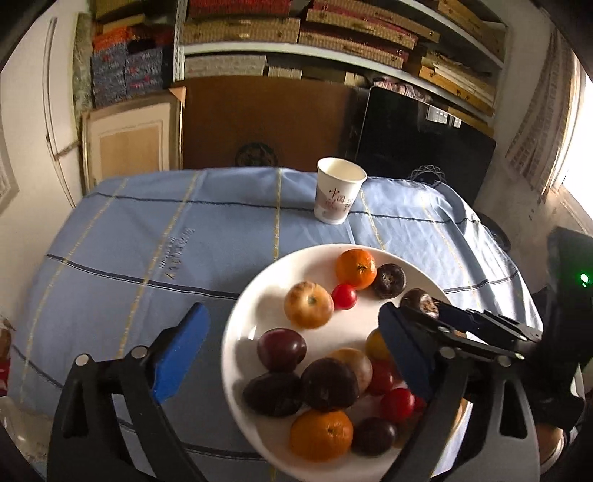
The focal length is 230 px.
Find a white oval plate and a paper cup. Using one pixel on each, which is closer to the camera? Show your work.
White oval plate: at (258, 312), depth ≈ 20.5 cm
Paper cup: at (340, 180), depth ≈ 28.6 cm
Depths: 20.5 < 28.6
Answer: white oval plate
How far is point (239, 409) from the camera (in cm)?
13.1
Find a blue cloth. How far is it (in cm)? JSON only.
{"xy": [147, 246], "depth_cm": 26.5}
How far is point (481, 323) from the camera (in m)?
0.134
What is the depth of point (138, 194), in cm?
34.0
